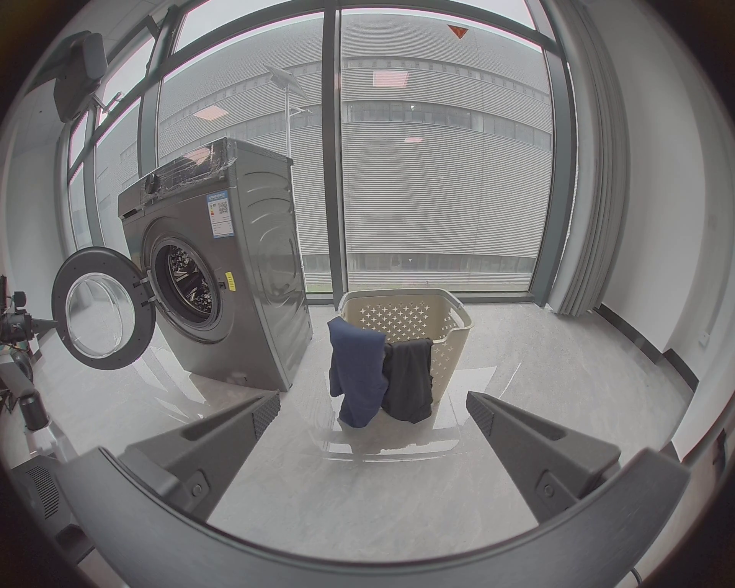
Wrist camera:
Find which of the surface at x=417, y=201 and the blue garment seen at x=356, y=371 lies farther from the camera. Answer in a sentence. Between the surface at x=417, y=201 and the blue garment seen at x=356, y=371, the more distant from the lens is the surface at x=417, y=201.
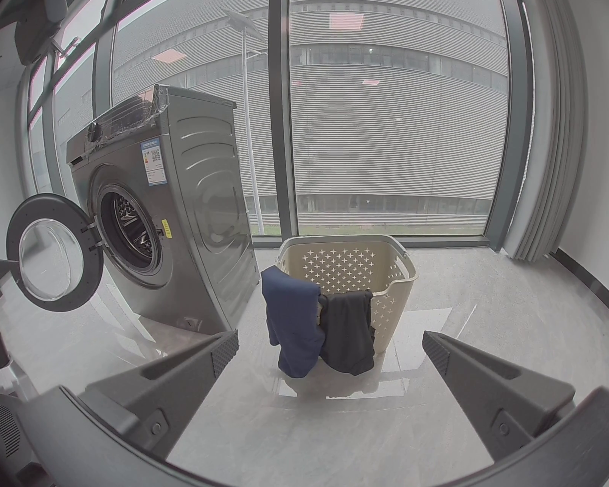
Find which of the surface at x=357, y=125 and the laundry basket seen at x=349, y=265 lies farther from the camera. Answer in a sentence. Between the surface at x=357, y=125 and the laundry basket seen at x=349, y=265, the more distant from the lens is the surface at x=357, y=125.
